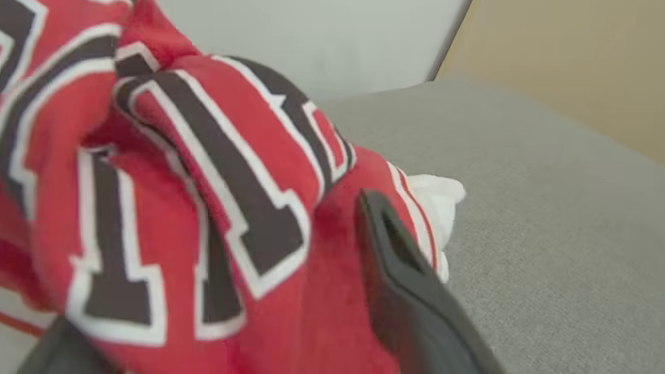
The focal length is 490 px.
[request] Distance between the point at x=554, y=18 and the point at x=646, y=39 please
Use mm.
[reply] Straight line: 148 millimeters.
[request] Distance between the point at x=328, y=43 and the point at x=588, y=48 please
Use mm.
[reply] Straight line: 469 millimeters.
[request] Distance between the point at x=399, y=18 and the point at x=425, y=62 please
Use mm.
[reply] Straight line: 213 millimeters.
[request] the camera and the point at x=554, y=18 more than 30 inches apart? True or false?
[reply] True
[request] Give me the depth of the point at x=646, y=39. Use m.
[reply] I'd estimate 0.858 meters.
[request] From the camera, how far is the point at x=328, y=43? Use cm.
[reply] Maybe 81.4 centimeters.
